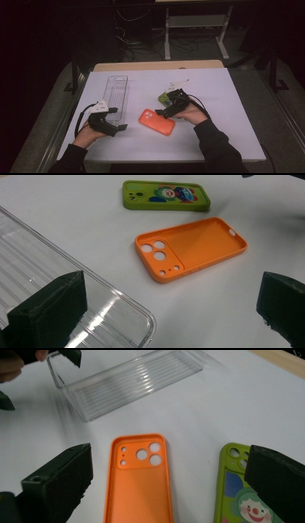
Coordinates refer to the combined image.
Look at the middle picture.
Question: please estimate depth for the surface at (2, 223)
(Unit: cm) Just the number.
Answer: 23.9

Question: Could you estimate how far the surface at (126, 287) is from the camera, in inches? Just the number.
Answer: 7.8

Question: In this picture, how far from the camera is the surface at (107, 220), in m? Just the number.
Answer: 0.267

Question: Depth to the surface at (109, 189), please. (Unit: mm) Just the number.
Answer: 322

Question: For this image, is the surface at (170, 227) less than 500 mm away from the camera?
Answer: yes

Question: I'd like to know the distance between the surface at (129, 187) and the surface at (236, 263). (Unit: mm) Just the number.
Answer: 218

